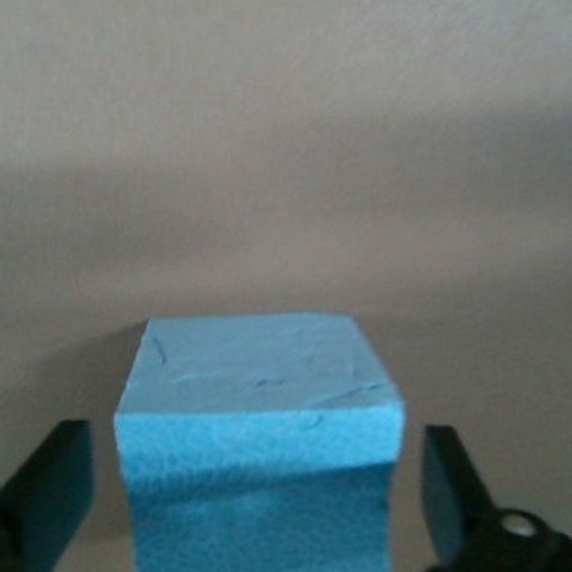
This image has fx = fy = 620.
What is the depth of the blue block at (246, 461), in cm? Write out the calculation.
True size ≈ 5.7 cm
Endpoints: (121, 461), (394, 461)
Size in the image = 394 − 121 = 273 px
Depth = focal length × true size / size in the image = 620 × 5.7 / 273 = 12.9 cm
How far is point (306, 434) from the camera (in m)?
0.129
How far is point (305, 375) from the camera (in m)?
0.143
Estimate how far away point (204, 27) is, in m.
0.159
